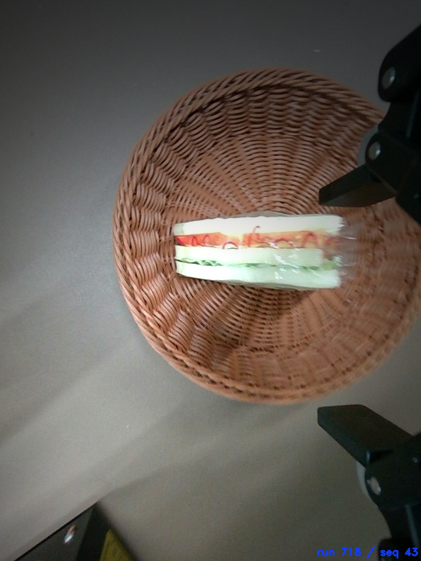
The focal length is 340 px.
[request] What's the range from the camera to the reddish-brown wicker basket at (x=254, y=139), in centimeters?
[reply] 33.3 cm
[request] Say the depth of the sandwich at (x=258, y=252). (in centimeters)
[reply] 25.4 cm
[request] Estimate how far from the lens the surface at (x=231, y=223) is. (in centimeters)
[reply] 27.0 cm
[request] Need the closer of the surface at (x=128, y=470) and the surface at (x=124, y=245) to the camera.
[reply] the surface at (x=124, y=245)
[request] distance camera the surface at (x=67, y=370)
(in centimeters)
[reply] 32.8 cm
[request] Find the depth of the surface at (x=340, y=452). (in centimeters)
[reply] 36.1 cm
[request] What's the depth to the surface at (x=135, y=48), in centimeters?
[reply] 33.5 cm
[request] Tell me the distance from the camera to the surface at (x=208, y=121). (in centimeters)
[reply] 30.6 cm
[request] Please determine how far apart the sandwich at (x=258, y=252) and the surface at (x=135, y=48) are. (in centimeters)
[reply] 25.0 cm
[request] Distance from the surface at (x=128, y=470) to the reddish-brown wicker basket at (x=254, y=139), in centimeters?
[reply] 35.0 cm
